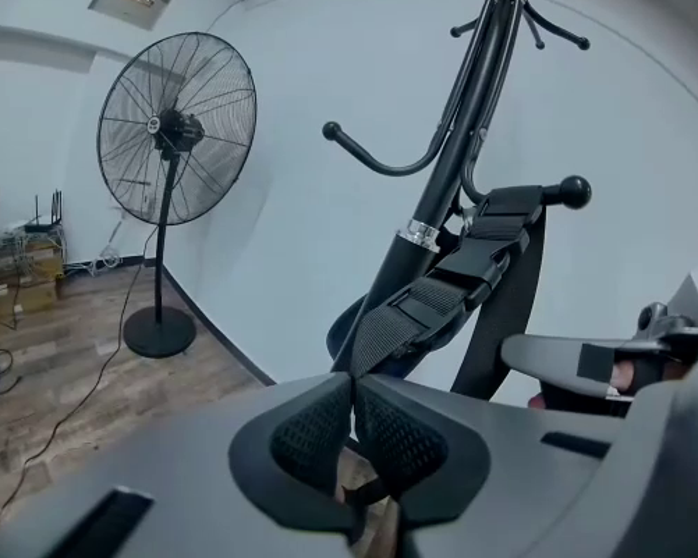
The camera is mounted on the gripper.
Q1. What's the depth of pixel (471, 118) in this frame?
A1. 16.9 centimetres

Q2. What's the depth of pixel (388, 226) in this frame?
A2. 66.1 centimetres

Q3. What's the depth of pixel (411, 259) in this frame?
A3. 21.4 centimetres

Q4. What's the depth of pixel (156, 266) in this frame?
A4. 109.3 centimetres

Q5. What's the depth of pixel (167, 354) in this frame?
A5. 103.4 centimetres

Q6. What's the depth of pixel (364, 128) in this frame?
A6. 64.5 centimetres

